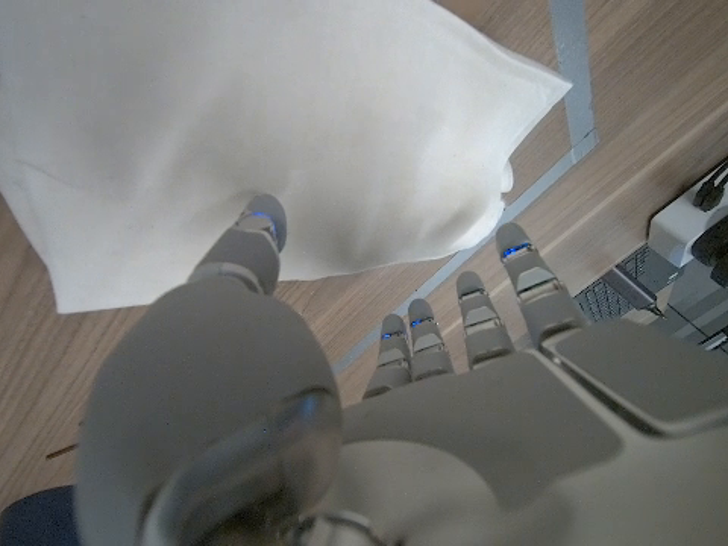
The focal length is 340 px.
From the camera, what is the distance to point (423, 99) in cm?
17.3

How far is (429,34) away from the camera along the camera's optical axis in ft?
0.507

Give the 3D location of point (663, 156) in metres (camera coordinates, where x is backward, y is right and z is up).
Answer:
(-0.342, 0.280, 0.099)

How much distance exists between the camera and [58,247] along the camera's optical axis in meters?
0.136

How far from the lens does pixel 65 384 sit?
8.28 inches

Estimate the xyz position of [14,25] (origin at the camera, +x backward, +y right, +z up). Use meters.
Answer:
(-0.102, -0.111, 0.072)

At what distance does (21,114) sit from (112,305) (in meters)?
0.084

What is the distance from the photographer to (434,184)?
20.5 centimetres

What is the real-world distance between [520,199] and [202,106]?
0.816 ft

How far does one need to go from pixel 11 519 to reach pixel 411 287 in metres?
0.394

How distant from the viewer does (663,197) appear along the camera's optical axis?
40.1cm

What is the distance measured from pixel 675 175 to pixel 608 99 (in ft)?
0.629

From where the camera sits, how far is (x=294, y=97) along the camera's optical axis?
0.150m

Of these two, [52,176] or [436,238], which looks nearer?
[52,176]

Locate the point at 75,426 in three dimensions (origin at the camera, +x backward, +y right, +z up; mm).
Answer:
(-240, -224, -110)

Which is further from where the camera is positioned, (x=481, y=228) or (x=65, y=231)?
(x=481, y=228)

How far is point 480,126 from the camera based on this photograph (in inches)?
7.57

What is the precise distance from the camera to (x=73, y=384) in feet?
0.698

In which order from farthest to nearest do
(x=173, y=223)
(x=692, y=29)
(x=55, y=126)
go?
(x=692, y=29), (x=173, y=223), (x=55, y=126)

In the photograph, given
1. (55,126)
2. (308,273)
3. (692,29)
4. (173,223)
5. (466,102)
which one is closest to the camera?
(55,126)

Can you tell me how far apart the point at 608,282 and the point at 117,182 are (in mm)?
577

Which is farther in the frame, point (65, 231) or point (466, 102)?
point (466, 102)

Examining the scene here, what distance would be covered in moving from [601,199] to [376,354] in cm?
26.1
